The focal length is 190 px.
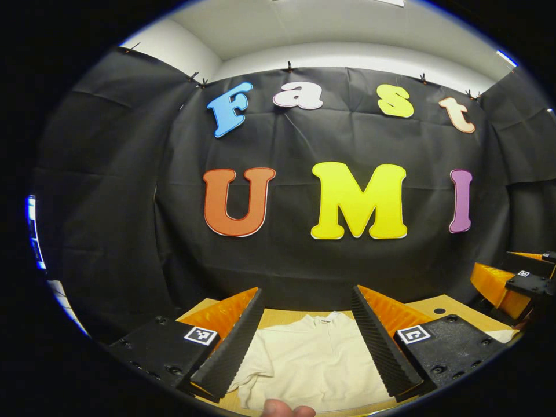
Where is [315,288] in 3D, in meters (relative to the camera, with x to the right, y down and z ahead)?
(0.122, 0.315, 0.576)

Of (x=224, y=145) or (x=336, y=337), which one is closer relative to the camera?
(x=336, y=337)

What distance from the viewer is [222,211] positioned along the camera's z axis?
2.209 ft

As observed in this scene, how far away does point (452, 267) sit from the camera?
0.451 m

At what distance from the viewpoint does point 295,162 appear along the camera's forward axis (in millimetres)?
624

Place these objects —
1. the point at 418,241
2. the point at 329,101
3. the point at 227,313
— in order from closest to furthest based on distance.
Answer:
the point at 227,313
the point at 418,241
the point at 329,101

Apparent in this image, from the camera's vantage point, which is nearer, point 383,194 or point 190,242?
point 383,194

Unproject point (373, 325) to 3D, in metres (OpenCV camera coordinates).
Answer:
(0.049, 0.074, 0.073)

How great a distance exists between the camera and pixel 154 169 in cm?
69.2

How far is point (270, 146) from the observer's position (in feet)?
2.175

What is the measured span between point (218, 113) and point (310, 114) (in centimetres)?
42.7

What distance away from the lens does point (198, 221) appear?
68.8cm

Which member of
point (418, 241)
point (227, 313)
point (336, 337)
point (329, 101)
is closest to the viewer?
point (227, 313)

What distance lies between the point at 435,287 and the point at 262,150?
929mm

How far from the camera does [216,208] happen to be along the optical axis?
0.679 meters

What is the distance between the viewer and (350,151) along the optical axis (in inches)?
22.66

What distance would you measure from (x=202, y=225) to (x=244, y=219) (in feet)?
0.600

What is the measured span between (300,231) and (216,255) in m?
0.337

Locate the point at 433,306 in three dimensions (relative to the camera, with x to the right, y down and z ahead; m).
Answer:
(0.562, 0.429, 0.414)

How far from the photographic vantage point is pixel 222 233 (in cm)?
66.5

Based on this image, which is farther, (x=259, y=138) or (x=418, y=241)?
(x=259, y=138)

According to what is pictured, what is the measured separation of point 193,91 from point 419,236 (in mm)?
1333

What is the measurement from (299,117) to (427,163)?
0.532 m
